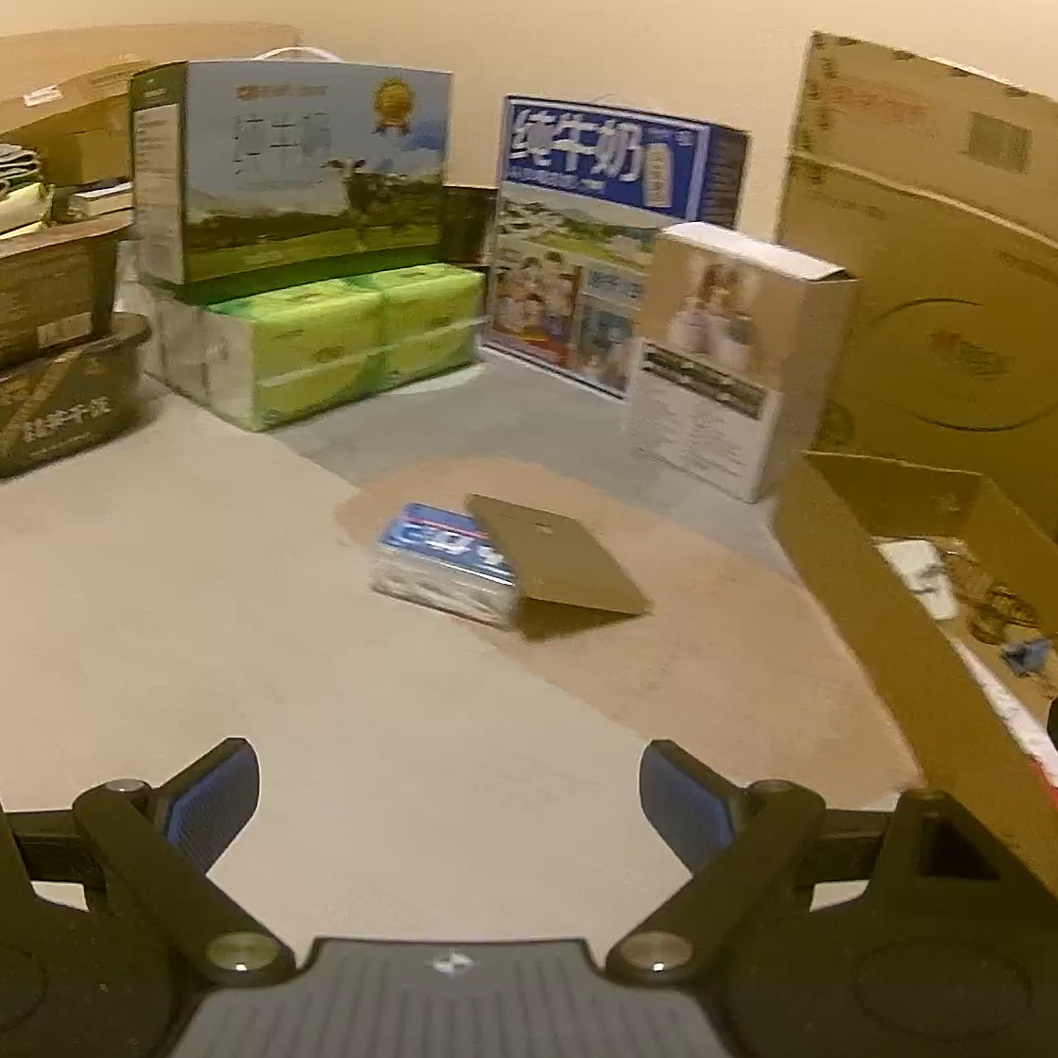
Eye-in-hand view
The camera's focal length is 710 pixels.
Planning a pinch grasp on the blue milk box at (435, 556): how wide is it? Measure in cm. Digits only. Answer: 7.4
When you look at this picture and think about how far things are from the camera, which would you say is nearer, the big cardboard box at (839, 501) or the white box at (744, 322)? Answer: big cardboard box
